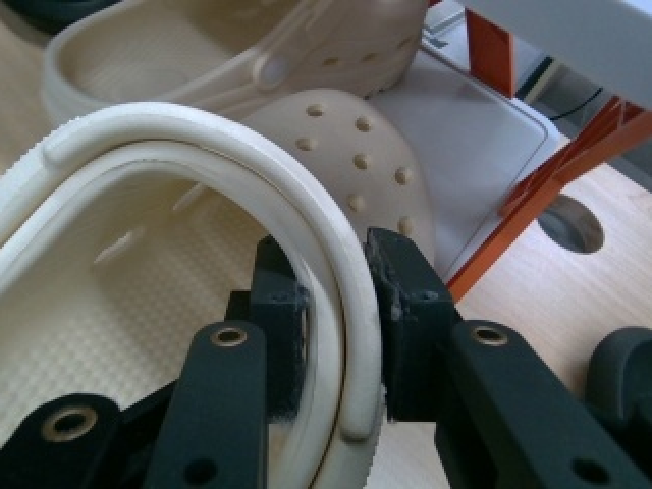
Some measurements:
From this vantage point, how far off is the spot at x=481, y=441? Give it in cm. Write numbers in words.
six centimetres
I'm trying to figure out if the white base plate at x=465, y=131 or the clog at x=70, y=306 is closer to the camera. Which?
the clog
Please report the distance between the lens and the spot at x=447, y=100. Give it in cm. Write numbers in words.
thirty-three centimetres
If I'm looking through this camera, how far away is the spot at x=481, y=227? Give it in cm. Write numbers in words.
twenty-seven centimetres
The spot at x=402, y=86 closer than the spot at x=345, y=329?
no
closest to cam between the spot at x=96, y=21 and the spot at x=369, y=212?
the spot at x=369, y=212
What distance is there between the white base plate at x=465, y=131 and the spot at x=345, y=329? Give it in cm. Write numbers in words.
twenty-seven centimetres
